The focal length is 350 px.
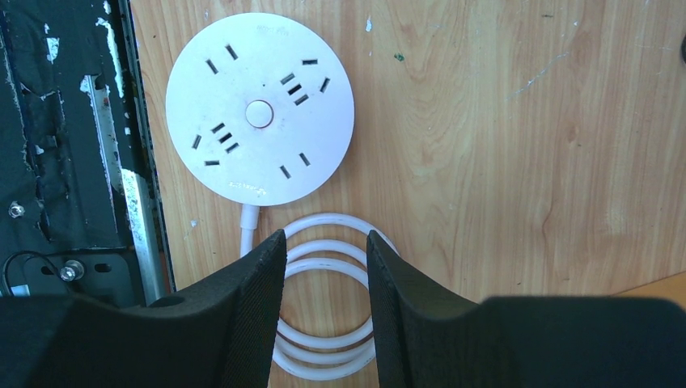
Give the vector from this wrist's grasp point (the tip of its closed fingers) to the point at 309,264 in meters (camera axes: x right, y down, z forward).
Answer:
(-0.013, 0.026, 0.069)

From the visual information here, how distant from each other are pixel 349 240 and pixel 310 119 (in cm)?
8.6

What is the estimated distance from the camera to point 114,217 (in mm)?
227

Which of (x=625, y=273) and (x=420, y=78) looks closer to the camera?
(x=420, y=78)

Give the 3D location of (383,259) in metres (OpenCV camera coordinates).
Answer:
(0.013, 0.021, 0.106)

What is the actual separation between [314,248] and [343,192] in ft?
0.132

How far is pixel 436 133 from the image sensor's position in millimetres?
213

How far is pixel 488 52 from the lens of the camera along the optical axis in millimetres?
203

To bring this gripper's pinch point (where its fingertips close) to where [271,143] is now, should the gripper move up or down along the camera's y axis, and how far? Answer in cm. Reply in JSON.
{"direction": "up", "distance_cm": 4.5}

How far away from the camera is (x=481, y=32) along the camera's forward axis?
0.659ft

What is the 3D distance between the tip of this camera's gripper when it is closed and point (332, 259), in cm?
7.6

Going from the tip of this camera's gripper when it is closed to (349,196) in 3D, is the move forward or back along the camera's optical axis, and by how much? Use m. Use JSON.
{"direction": "forward", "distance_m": 0.073}

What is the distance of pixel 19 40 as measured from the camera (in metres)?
0.203

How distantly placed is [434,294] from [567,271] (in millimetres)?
203

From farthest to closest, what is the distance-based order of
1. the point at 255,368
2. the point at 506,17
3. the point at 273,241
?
the point at 506,17 > the point at 273,241 > the point at 255,368

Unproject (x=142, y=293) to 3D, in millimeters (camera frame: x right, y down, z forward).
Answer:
(-135, 70, 238)

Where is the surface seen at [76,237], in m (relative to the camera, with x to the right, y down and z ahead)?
(-0.174, 0.030, 0.228)

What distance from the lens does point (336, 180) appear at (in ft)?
0.721

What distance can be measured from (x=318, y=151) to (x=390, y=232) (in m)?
0.076

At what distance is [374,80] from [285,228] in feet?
0.348

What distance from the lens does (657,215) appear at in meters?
0.223

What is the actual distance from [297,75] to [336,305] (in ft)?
0.497

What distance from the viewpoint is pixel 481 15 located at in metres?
0.199

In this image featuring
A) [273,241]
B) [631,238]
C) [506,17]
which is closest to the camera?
[273,241]

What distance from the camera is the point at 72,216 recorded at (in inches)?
8.89

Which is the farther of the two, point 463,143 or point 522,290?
point 522,290

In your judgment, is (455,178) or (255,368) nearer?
(255,368)
